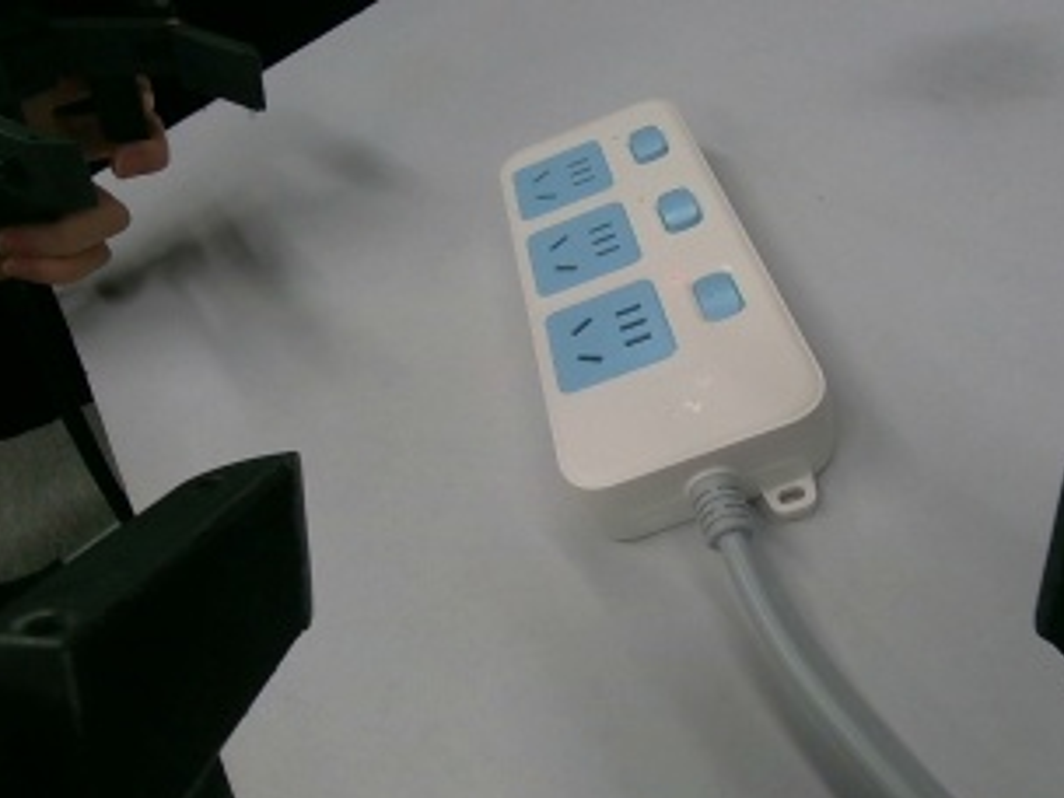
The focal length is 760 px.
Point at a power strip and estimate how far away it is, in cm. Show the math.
Location: (684, 383)
Endpoints: (537, 346), (781, 297)
Size in the image = √((781 − 537)² + (346 − 297)²) = 249 px
Actual size ≈ 7.0 cm
Depth = focal length × actual size / size in the image = 760 × 7.0 / 249 = 21.4 cm
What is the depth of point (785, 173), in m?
0.28
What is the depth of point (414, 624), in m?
0.21
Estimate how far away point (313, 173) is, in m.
0.41
